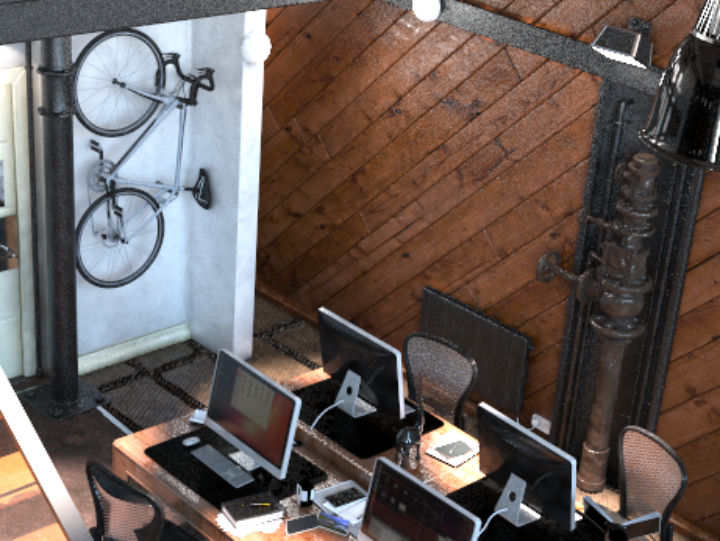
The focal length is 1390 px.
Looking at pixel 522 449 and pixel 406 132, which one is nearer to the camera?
pixel 522 449

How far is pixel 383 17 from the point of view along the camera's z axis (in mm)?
9755

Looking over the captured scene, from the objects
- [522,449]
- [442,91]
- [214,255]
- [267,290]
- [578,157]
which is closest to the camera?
[522,449]

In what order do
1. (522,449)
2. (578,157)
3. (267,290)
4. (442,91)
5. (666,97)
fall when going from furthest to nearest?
1. (267,290)
2. (442,91)
3. (578,157)
4. (522,449)
5. (666,97)

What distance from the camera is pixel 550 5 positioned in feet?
28.3

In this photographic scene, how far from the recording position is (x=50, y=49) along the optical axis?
8693 millimetres

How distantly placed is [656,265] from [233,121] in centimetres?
311

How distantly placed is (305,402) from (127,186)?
2343 millimetres

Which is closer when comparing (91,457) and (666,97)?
(666,97)

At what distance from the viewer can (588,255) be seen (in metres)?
8.85

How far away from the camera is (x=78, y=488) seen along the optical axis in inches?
348

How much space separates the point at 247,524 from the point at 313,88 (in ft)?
13.6

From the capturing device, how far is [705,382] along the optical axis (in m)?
8.42

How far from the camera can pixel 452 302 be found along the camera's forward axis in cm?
980

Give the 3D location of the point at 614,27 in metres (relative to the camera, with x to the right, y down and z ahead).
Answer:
(1.50, -1.43, 8.08)

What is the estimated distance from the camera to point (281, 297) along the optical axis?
37.2ft

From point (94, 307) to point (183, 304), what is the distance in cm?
80

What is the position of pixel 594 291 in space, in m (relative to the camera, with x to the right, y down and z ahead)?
(1.49, 0.13, 8.72)

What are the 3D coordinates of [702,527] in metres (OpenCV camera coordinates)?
(2.19, 1.65, 8.70)

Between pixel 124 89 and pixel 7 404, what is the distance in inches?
180

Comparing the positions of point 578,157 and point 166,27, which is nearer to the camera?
point 578,157

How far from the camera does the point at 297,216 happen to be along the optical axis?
11.0 m

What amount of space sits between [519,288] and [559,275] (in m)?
0.50
